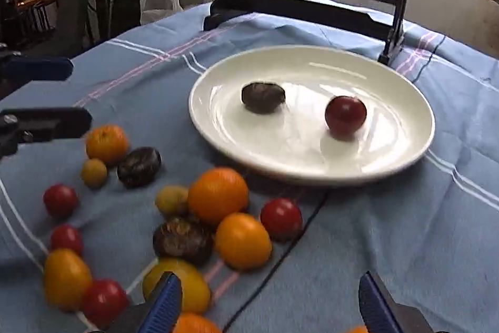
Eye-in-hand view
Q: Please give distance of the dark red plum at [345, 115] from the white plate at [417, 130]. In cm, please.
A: About 8.2 cm, straight-line.
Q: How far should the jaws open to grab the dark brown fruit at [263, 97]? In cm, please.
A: Roughly 4.6 cm.
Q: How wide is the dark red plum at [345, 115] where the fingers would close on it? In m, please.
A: Close to 0.039 m.
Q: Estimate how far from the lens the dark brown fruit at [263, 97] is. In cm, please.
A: The camera is 32.2 cm from the dark brown fruit at [263, 97].
